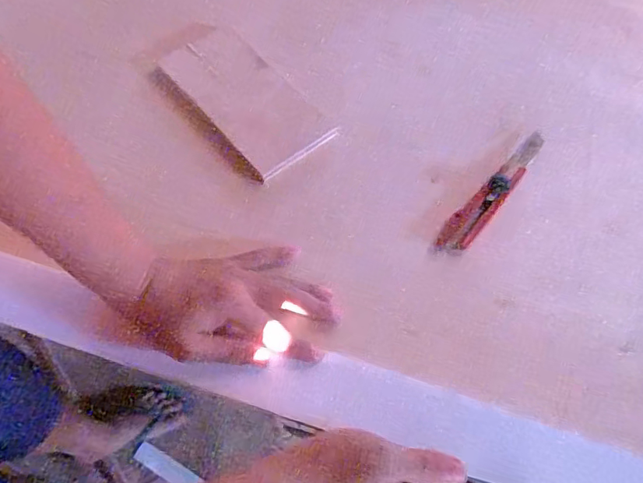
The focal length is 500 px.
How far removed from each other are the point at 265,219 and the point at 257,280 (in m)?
0.078

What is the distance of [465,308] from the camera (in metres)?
0.466

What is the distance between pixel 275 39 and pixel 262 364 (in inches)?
15.79

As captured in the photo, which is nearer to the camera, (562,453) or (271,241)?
(562,453)

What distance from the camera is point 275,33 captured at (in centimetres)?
61.6

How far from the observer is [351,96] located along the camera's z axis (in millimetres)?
567

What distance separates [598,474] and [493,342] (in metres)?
0.124

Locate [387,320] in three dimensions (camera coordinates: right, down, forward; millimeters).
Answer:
(60, 72, 457)

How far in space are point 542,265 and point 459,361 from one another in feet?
0.450

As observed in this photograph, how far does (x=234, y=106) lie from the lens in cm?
54.7

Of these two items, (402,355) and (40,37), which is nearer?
(402,355)

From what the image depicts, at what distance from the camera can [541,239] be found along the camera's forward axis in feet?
1.644

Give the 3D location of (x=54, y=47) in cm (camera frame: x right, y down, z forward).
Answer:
(-27.8, -20.2, 51.8)

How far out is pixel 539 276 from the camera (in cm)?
48.6

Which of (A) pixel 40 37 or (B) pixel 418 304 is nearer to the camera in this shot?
(B) pixel 418 304

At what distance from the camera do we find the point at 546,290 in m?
0.480

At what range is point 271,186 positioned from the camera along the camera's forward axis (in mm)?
510

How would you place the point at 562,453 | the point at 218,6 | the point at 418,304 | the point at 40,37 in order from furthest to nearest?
the point at 218,6, the point at 40,37, the point at 418,304, the point at 562,453

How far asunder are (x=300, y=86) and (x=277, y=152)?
0.098 meters

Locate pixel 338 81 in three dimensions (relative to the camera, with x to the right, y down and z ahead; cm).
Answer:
(1.9, -18.6, 57.8)

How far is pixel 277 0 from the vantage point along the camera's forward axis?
2.164 feet

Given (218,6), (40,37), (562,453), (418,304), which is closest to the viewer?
(562,453)

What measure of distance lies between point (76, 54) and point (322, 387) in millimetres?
423
